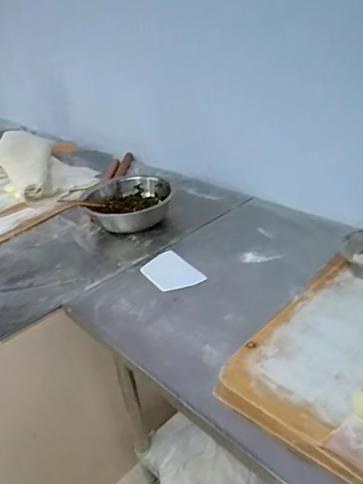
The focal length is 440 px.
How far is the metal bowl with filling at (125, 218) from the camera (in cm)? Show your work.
Opposite edges: (85, 210), (172, 193)
Real span ≈ 30.1 cm
Apparent span = √((172 - 85)² + (210 - 193)²) = 89 px
Depth = focal length · real span / apparent span = 440 · 30.1 / 89 = 148.8 cm
